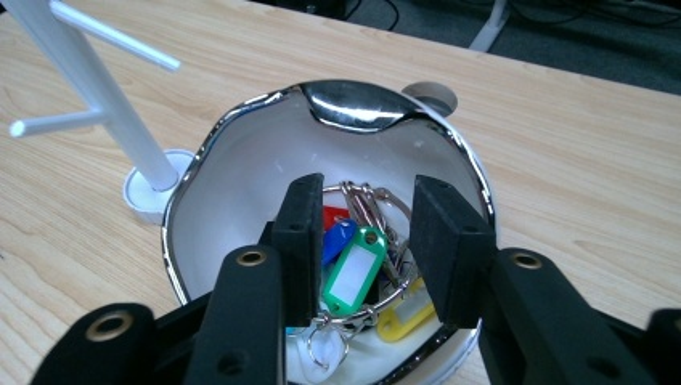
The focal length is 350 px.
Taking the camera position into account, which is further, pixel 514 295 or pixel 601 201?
pixel 601 201

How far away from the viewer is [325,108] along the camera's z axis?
0.132m

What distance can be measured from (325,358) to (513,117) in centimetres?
23.4

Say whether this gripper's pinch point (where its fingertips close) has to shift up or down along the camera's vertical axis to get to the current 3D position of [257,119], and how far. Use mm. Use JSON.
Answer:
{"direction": "up", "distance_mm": 40}

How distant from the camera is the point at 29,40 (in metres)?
0.406

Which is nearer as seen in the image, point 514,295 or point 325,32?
point 514,295

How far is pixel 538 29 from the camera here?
1.353 meters

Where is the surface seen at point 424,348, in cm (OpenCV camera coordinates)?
(2.6, 4.9, 10.8)

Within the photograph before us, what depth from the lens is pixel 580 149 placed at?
256mm

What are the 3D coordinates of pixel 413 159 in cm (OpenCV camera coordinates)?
(3.7, -1.7, 17.8)

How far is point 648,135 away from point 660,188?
49mm

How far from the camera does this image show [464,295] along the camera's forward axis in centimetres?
7.8

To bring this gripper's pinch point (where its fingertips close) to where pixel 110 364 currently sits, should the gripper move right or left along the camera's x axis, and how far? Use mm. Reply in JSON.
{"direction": "left", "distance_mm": 41}

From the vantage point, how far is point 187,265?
0.476 feet

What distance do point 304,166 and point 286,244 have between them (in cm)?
13.5

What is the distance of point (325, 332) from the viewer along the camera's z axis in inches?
6.30

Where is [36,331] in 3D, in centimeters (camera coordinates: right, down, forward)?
(-18.4, 8.4, 21.0)

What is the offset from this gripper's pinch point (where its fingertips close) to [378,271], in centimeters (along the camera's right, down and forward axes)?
(1.0, 3.3, 6.2)

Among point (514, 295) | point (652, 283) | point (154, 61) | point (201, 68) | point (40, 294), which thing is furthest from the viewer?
point (201, 68)

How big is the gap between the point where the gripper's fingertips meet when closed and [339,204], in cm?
9.4

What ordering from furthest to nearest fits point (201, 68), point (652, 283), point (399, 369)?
point (201, 68) → point (652, 283) → point (399, 369)

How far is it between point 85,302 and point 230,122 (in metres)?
0.163

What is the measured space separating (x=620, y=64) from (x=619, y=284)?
4.585ft

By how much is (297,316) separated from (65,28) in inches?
6.79

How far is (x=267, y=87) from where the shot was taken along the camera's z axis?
32.5 centimetres

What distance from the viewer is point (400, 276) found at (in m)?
0.171

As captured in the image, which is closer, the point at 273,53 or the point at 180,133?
the point at 180,133
